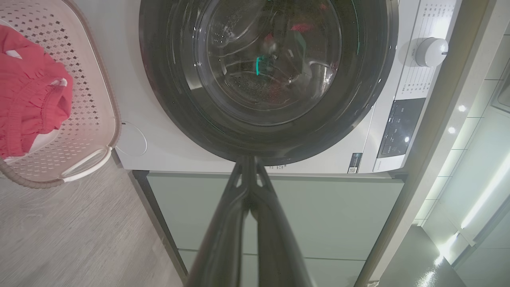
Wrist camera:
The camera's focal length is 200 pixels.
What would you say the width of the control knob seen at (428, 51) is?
Probably around 5.9cm.
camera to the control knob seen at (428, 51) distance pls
Its depth is about 37.5cm.
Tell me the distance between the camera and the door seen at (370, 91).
The door seen at (370, 91) sits about 39.1cm away.
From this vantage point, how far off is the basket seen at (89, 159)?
Somewhere near 38.1cm.
